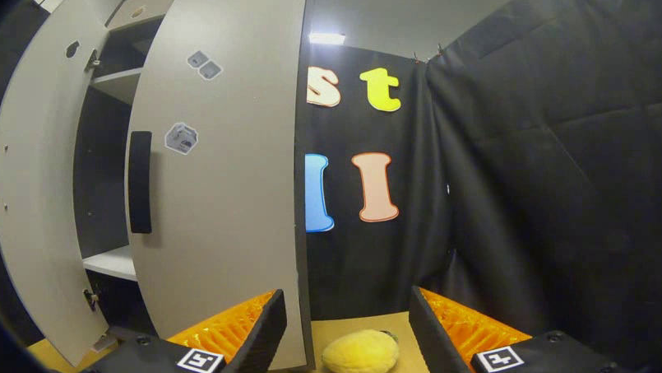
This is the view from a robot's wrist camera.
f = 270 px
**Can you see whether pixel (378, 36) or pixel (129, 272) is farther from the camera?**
pixel (378, 36)

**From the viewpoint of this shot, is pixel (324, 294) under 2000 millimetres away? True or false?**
True.

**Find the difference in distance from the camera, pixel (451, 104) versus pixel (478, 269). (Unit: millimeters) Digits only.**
174

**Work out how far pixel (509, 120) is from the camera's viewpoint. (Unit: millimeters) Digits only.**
731

